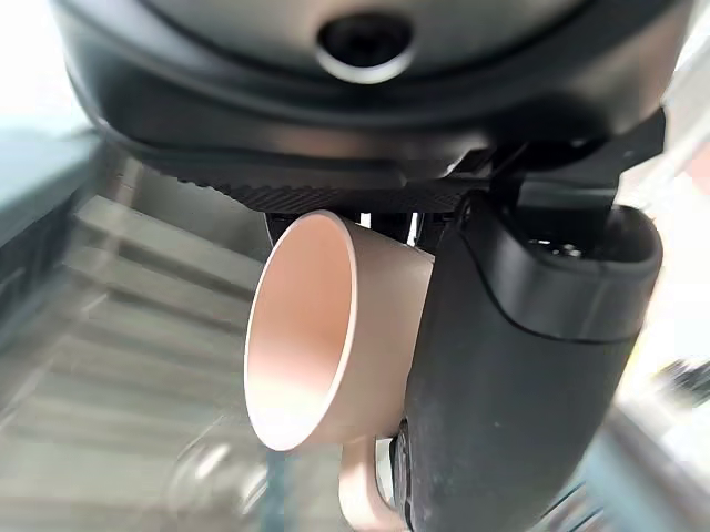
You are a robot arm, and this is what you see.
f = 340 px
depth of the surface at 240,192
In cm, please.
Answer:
10.3 centimeters
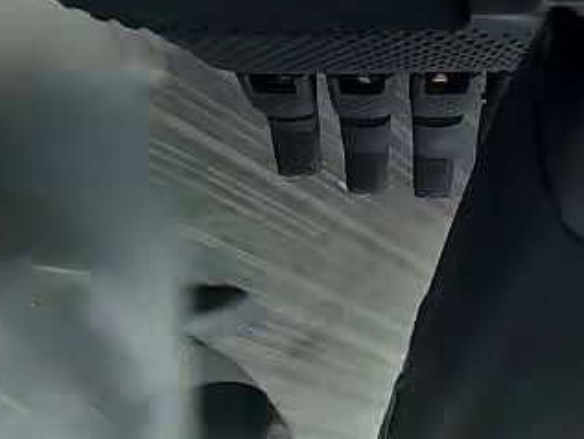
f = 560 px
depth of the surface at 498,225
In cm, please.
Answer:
6.5 centimeters
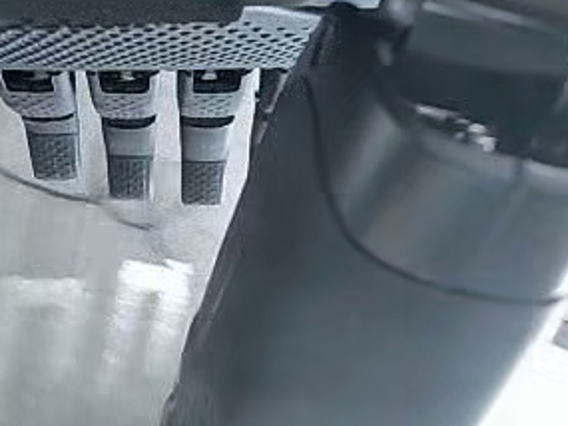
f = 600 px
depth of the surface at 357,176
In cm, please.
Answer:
6.4 centimeters
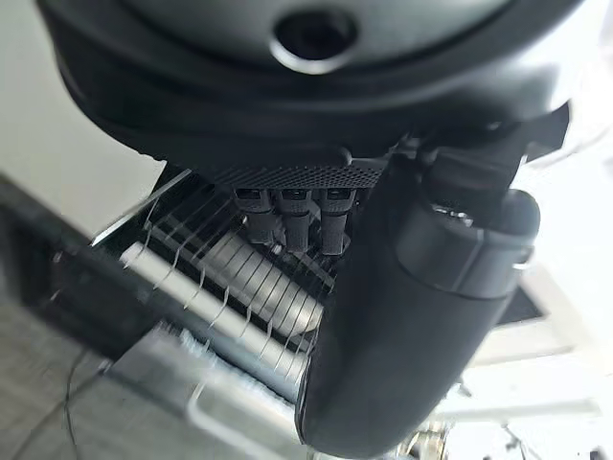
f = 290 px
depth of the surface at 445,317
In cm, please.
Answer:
6.6 centimeters
